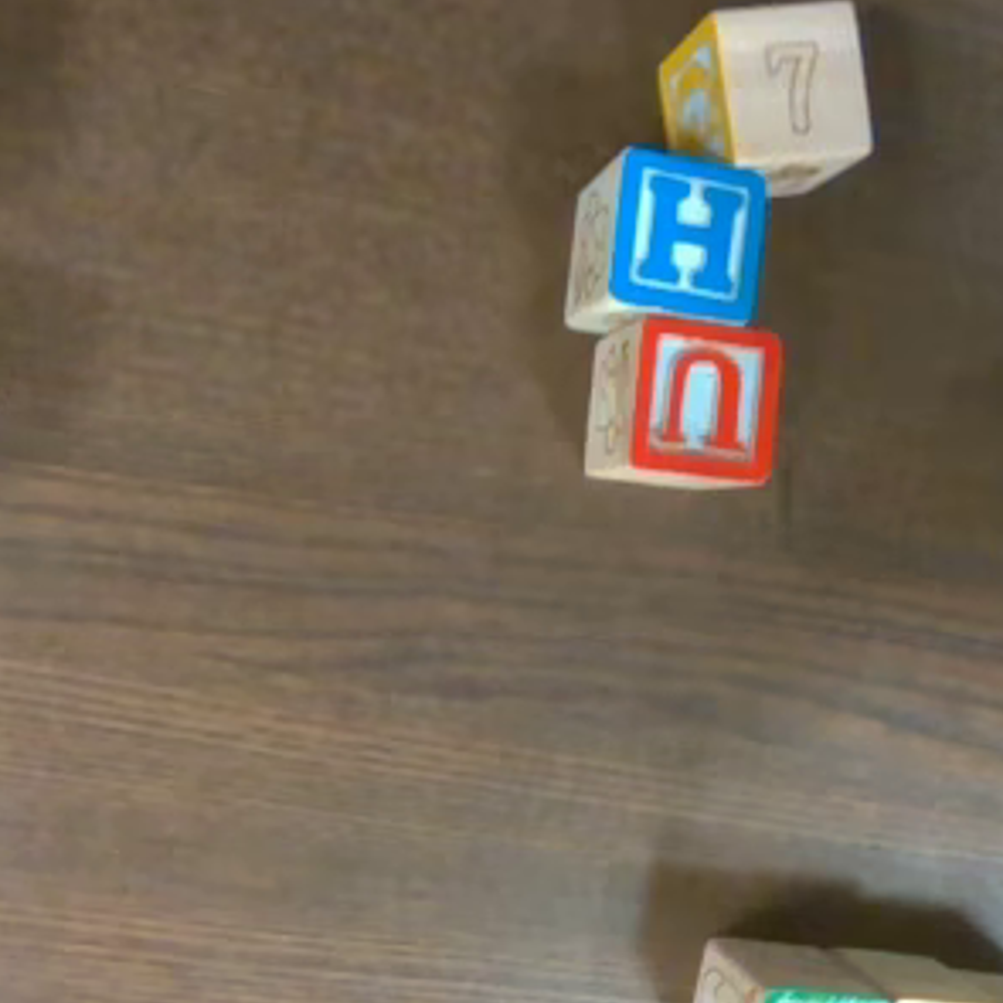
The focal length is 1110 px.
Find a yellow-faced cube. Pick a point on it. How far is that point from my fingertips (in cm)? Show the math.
Where the fingertips would meet: at (490, 984), depth ~ 9.5 cm
Yellow-faced cube: at (759, 79), depth ~ 21.5 cm
Ahead = object depth - fingertip depth = 21.5 - 9.5 = 12.0 cm
Right of the fingertips ~ 5.2 cm
Down from the fingertips ~ -13.4 cm
Distance = sqrt(ahead**2 + right**2 + down**2) = sqrt(12.0**2 + 5.2**2 + (-13.4)**2) = 18.7 cm
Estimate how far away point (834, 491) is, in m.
0.257
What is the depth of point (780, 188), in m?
0.237
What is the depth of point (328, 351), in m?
0.231
